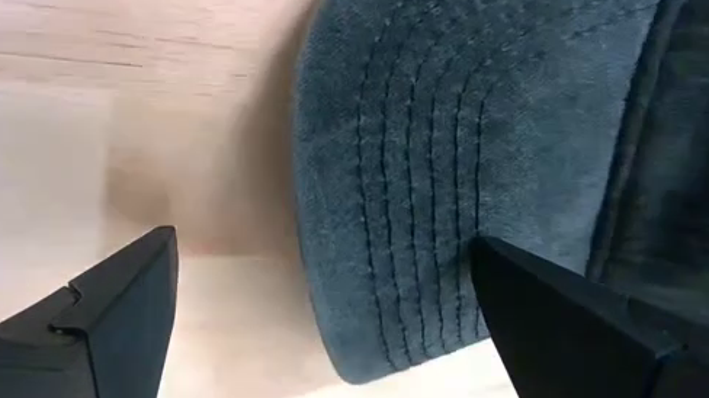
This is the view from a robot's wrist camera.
> Please state the horizontal and vertical adjustment that aligns the gripper's axis with the stitched brim @ (407, 159).
0.015 meters to the right, then 0.019 meters up
> From this vantage point, how far off is the stitched brim @ (407, 159)?
0.119 meters
